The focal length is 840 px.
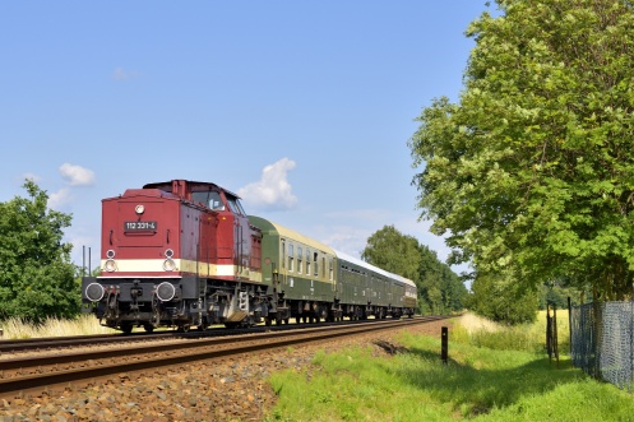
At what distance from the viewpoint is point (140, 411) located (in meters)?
10.1

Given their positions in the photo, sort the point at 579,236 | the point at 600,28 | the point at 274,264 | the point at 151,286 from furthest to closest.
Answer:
the point at 274,264
the point at 151,286
the point at 600,28
the point at 579,236

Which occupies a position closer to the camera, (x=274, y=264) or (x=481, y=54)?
(x=481, y=54)

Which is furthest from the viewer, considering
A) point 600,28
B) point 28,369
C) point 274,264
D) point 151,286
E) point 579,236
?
point 274,264

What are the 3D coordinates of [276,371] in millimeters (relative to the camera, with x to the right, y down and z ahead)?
(-744, 2925, 15269)

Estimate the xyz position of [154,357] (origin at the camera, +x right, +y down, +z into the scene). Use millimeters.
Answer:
(-3124, 2827, 16157)

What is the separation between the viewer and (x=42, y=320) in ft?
108

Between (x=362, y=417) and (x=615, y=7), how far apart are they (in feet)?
34.5

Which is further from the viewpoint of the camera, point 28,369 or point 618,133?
point 618,133

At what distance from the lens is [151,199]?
23730mm

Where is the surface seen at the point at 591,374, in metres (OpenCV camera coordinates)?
(6.46, 3.85, 19.79)

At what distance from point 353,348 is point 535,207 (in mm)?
9104

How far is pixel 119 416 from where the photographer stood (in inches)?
377

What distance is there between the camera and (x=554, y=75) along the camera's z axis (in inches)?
635

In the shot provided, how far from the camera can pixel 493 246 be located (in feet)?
61.2

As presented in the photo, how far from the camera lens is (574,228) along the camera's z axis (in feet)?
52.6

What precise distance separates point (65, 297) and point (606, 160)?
78.5ft

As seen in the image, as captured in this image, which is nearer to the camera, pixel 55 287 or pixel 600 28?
pixel 600 28

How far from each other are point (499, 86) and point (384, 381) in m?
7.34

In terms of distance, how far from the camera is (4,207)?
1327 inches

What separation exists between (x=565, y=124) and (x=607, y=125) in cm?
75

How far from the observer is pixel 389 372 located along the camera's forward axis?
19.4 m

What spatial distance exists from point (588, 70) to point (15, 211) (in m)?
24.3
